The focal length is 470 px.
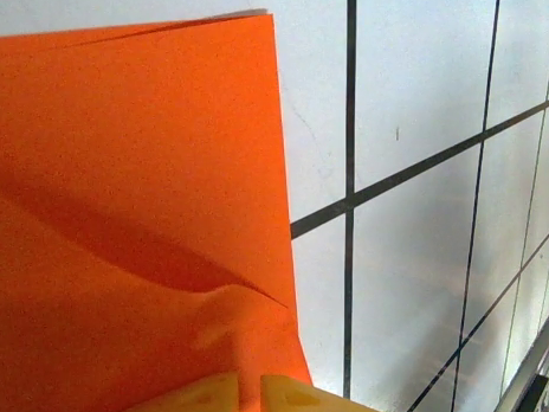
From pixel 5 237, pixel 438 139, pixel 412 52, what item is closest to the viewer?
pixel 5 237

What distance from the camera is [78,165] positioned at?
0.062 meters

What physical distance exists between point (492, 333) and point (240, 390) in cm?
22.6

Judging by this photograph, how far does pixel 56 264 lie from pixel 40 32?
3.0cm

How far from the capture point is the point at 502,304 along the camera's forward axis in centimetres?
27.9

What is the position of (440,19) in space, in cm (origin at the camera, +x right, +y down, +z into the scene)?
(4.9, -5.5, 14.4)

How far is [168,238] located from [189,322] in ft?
0.054

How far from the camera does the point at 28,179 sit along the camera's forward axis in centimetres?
5.7

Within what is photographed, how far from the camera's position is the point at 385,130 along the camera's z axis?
129 mm

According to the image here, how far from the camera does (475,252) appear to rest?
0.215 meters

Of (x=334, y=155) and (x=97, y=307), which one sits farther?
(x=334, y=155)

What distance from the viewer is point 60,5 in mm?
57

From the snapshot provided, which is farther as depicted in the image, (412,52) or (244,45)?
(412,52)

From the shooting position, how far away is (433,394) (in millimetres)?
207

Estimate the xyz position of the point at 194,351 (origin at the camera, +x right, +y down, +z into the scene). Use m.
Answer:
(-0.014, 0.026, 0.083)

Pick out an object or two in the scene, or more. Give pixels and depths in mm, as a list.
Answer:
- paper (77, 199): 62 mm

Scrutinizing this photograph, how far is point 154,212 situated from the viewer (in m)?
0.073
